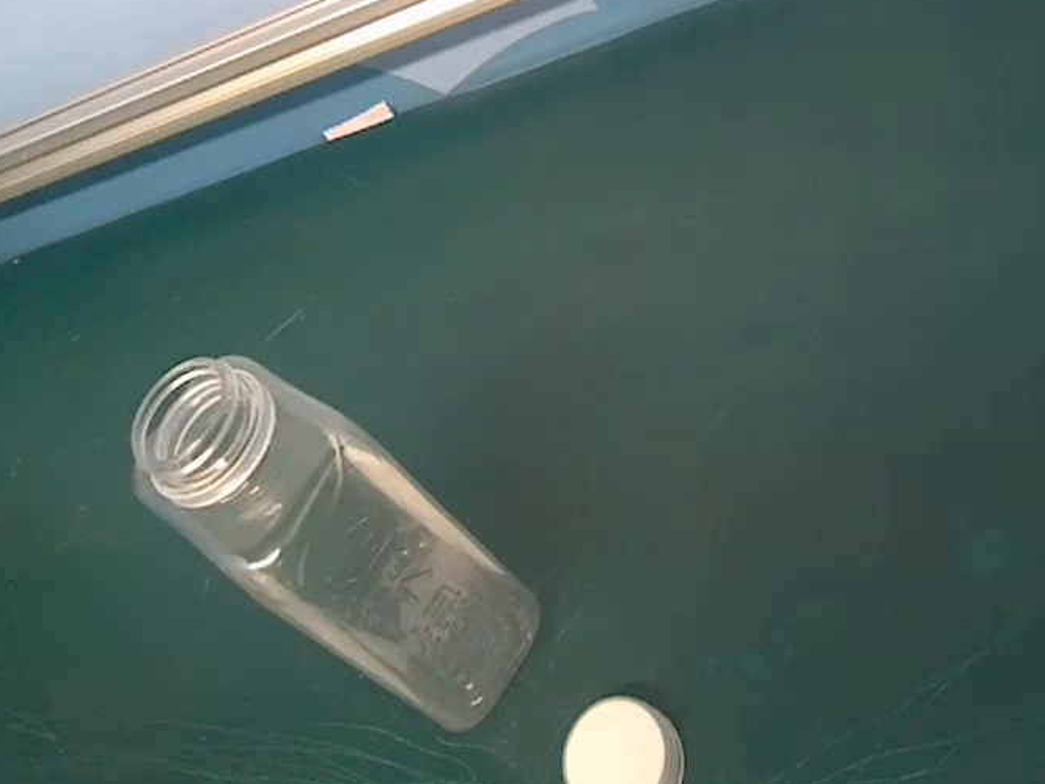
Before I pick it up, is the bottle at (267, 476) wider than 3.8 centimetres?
yes
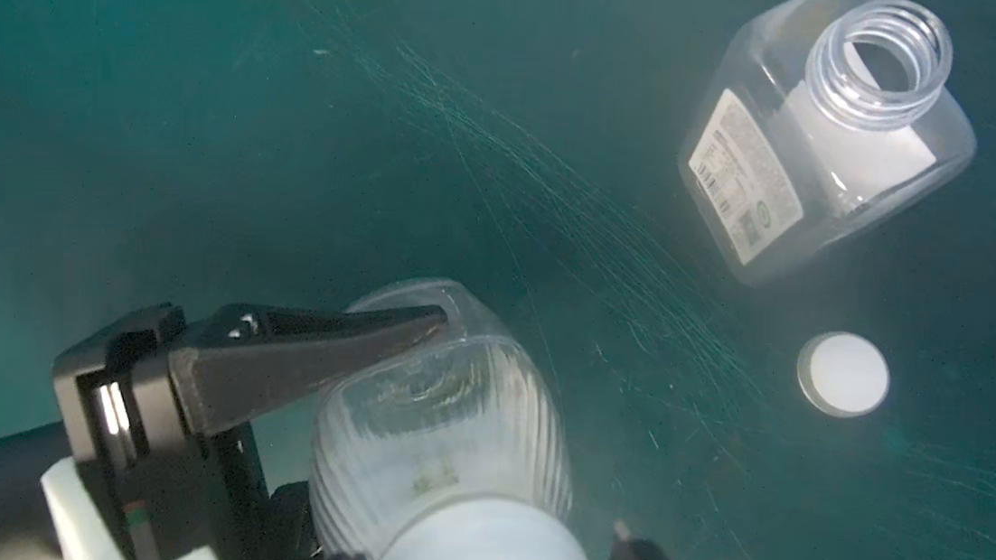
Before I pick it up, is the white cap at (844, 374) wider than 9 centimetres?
no
